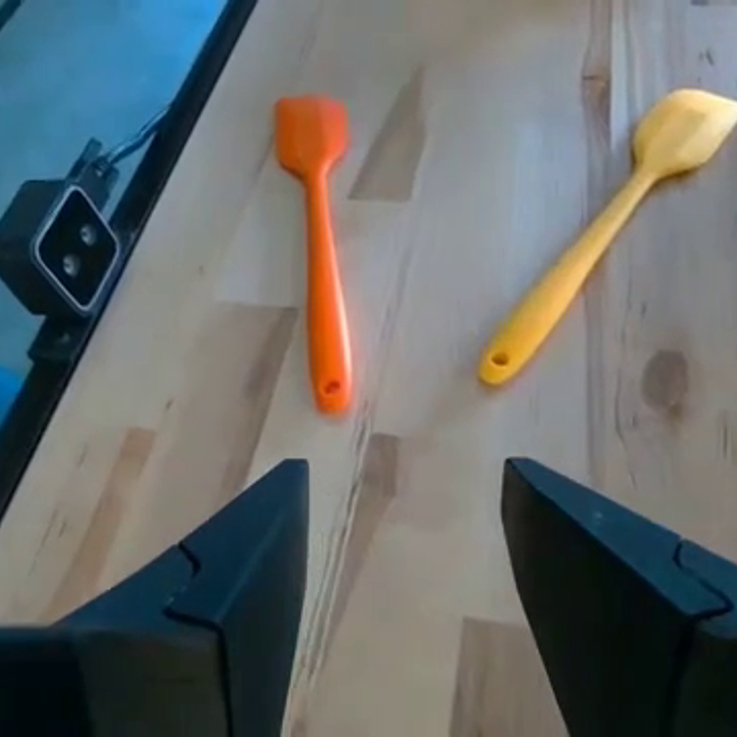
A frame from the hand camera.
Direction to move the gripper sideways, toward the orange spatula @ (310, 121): left.
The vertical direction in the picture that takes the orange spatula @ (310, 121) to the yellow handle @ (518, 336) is down.
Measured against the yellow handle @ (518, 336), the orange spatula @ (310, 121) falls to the left in the image.
